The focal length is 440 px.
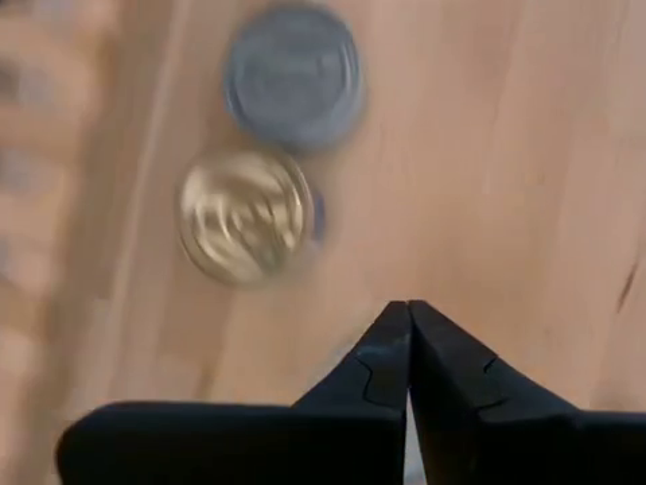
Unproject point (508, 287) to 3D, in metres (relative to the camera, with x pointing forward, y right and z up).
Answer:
(0.262, 0.115, -0.028)

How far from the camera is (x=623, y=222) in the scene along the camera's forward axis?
9.69 inches

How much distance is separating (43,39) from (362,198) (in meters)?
0.270

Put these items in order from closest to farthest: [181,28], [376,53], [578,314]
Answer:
1. [578,314]
2. [376,53]
3. [181,28]

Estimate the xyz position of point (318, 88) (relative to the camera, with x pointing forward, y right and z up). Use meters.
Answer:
(0.260, -0.002, 0.091)

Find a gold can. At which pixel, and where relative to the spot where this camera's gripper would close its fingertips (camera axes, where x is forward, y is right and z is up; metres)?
[246, 217], offset (0.149, -0.062, 0.035)

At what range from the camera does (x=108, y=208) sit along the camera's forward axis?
326 mm

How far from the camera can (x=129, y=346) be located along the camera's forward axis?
321 mm

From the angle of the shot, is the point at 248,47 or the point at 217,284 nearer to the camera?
the point at 248,47

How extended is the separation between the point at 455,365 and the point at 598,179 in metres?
0.239

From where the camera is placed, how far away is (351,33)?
287 mm

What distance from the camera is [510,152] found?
262 mm

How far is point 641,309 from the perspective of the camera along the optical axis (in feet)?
0.799

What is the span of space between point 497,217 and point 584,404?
12.6cm

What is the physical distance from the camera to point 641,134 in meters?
0.244

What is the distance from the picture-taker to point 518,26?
262 millimetres

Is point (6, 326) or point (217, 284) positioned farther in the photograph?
point (6, 326)

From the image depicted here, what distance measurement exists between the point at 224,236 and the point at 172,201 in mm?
77

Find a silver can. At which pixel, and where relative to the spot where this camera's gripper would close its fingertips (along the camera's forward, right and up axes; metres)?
(292, 73), offset (0.154, -0.036, 0.121)
